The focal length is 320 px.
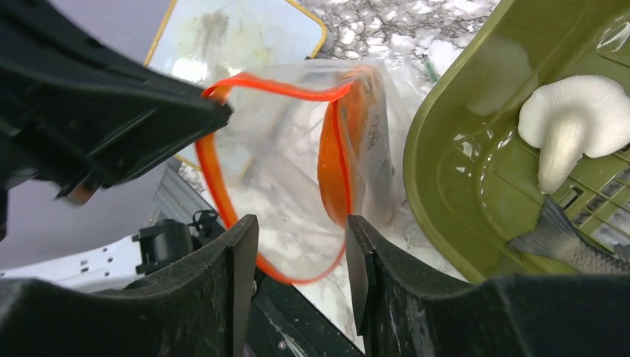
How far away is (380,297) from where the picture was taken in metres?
0.07

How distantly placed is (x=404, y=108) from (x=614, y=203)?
22.3cm

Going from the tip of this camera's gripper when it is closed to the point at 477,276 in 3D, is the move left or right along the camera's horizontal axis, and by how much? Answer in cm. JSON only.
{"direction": "right", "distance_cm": 9.7}

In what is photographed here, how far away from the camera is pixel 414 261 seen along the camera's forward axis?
8.9cm

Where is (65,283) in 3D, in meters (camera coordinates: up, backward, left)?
(-0.129, -0.400, 0.317)

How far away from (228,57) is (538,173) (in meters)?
0.42

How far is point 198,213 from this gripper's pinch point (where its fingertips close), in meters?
0.53

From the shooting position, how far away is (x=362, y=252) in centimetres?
9.9

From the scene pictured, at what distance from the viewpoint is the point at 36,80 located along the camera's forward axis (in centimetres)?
14.6

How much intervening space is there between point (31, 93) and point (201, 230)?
469 mm

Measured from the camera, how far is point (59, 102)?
0.532 ft

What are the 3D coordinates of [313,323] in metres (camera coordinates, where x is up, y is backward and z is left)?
(-0.194, -0.434, 0.006)

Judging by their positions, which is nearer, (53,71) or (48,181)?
(53,71)

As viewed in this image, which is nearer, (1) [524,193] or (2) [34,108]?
(2) [34,108]

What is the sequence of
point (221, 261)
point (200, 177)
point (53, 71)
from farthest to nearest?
point (200, 177) → point (53, 71) → point (221, 261)

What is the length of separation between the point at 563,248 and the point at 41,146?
37.2cm

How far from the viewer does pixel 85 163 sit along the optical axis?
17.8 cm

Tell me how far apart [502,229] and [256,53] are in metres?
0.39

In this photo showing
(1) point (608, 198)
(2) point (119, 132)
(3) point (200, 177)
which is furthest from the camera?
(3) point (200, 177)

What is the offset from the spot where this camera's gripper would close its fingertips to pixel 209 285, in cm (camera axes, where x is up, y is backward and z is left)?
(-0.7, 7.1, 1.9)

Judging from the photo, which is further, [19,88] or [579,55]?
[579,55]

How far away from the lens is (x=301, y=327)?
445 millimetres

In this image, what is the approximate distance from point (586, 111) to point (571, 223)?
92 millimetres

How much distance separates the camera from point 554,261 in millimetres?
271

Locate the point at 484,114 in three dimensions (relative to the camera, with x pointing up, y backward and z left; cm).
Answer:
(5.5, -26.6, -13.8)

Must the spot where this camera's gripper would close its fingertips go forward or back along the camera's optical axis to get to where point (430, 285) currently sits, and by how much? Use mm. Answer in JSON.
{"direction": "back", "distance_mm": 80}

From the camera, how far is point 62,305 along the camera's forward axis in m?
0.04
